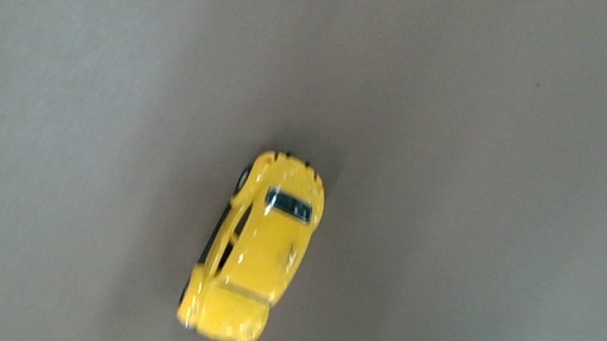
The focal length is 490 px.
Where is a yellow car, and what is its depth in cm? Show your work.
Location: (249, 261)
Edges: (210, 338), (299, 160)
Apparent size = sqrt((299 - 210)^2 + (338 - 160)^2) = 199 px
True size: about 10.2 cm
Distance = focal length * true size / apparent size = 490 * 10.2 / 199 = 25.1 cm
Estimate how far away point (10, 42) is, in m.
0.226
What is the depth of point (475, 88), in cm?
27.8
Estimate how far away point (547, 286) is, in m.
0.315
